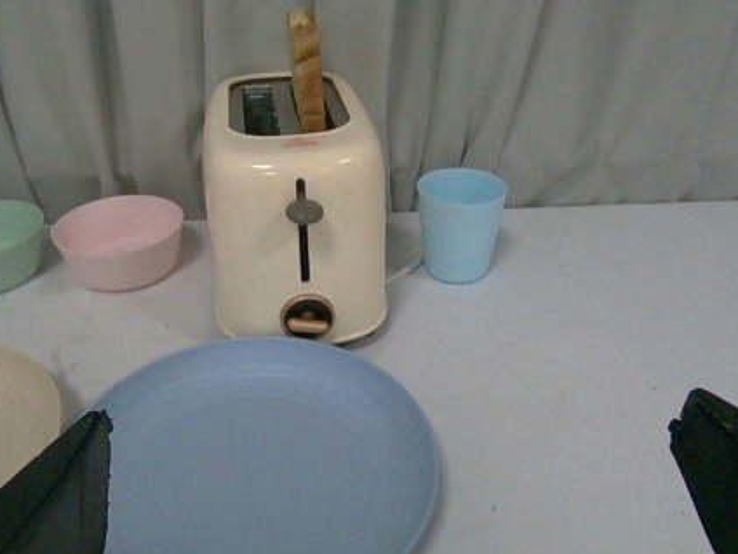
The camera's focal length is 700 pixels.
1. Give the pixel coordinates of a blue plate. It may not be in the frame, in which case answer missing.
(258, 483)
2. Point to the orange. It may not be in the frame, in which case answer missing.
missing
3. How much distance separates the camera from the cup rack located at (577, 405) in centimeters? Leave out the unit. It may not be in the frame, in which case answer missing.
missing
